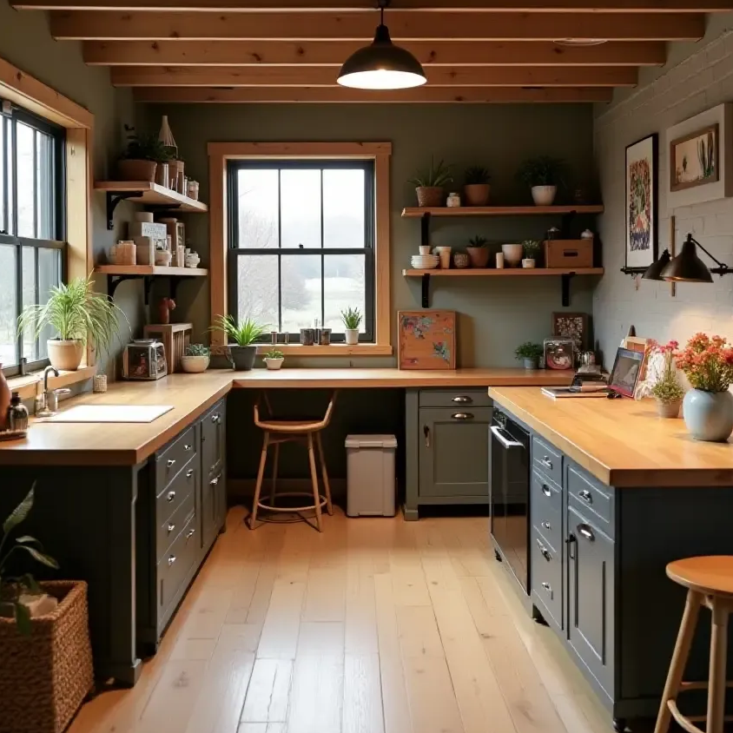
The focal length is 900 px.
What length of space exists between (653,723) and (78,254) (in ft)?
10.8

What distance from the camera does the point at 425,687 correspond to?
3171mm

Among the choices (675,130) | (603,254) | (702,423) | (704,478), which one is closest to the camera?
(704,478)

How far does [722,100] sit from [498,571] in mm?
2402

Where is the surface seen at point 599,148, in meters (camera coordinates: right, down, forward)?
(1.47, -1.37, 5.64)

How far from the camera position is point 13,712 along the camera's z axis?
2.77 metres

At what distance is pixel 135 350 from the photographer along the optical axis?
509 cm

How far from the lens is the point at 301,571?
4.50 meters

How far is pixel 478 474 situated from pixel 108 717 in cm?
294

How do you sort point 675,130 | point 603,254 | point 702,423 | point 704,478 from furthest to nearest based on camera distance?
point 603,254
point 675,130
point 702,423
point 704,478

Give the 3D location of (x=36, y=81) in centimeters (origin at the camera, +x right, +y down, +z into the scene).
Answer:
(-139, -120, 380)

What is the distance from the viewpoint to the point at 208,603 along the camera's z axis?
406 cm

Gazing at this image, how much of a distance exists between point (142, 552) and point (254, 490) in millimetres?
2556

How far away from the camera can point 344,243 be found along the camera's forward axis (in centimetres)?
600

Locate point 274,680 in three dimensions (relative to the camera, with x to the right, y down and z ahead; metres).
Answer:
(-0.32, 1.11, 3.24)

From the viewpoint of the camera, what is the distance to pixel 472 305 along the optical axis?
5.94m

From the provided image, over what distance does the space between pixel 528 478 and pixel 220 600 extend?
1.48 meters

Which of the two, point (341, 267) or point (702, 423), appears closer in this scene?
point (702, 423)

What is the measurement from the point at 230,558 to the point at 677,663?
2662 millimetres

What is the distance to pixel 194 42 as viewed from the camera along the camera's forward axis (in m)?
4.47

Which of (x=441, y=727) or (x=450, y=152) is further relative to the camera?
(x=450, y=152)

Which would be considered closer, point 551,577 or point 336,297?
point 551,577

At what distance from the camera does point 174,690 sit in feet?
10.4
